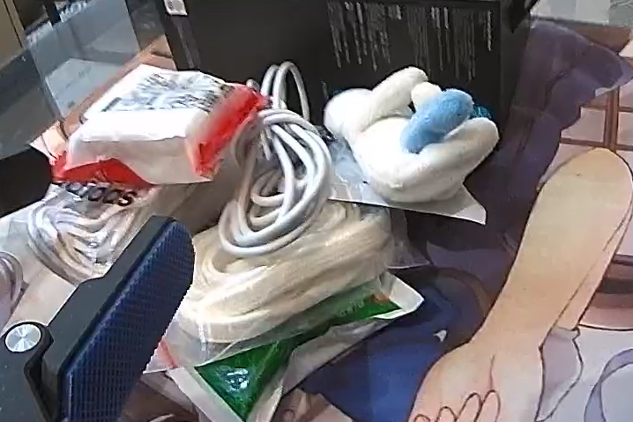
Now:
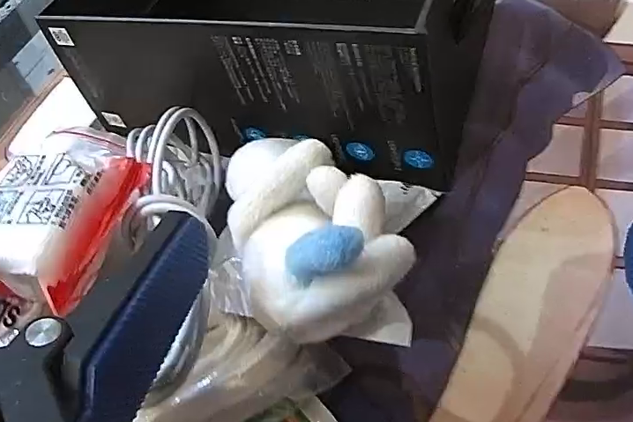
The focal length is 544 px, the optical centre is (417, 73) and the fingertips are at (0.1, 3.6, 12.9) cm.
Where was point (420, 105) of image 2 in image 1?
[489, 62]
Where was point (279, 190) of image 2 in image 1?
[389, 100]
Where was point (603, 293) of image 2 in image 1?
[627, 219]
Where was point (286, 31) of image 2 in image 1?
out of view
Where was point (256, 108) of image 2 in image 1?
[349, 70]
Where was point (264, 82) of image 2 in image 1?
[363, 44]
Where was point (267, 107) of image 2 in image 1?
[360, 68]
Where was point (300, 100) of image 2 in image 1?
[390, 60]
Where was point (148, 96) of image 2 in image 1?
[247, 63]
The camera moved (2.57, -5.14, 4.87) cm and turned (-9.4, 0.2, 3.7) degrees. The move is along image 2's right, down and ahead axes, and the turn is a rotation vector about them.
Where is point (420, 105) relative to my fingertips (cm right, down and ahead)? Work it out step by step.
Same point in image 1: (489, 62)
Lens distortion: small
Corrected for the turn = (489, 62) rotated by (9.4, -0.2, -3.7) degrees = (485, -33)
Shift in y = -33 - 105 = -138 px
Pixels from centre = -33 - 73 = -106 px
Depth = (focal length * move down - pixels from centre * move ahead) / shift = (544 * (-5.14) - (-106) * 4.87) / (-138) = (-2796.16 - (-516.22)) / (-138) = -2279.94 / (-138) = 16.5 cm
Right of the camera = (x - centre x) * depth / focal length = (420 - 417) * 16.5 / 544 = 0.1 cm
Down from the camera = (y - centre y) * depth / focal length = (105 - 73) * 16.5 / 544 = 1.0 cm
Offset = (right, down, depth) - fingertips = (0.1, 1.0, 16.5) - (0.1, 3.6, 12.9) = (0.0, -2.6, 3.6) cm
If I closed now, would that point be between the fingertips? no
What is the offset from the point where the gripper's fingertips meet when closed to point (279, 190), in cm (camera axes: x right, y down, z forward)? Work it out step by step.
Same point in image 1: (389, 100)
Lens distortion: small
Corrected for the turn = (389, 100) rotated by (9.4, -0.2, -3.7) degrees = (386, 12)
Shift in y = 12 - 190 = -178 px
Pixels from centre = 12 - 73 = -61 px
Depth = (focal length * move down - pixels from centre * move ahead) / shift = (544 * (-5.14) - (-61) * 4.87) / (-178) = (-2796.16 - (-297.07)) / (-178) = -2499.09 / (-178) = 14.0 cm
Right of the camera: about -3.7 cm
Down from the camera: about 3.2 cm
Offset = (right, down, depth) - fingertips = (-3.7, 3.2, 14.0) - (0.1, 3.6, 12.9) = (-3.8, -0.4, 1.1) cm
If I closed now, would that point be between the fingertips? maybe
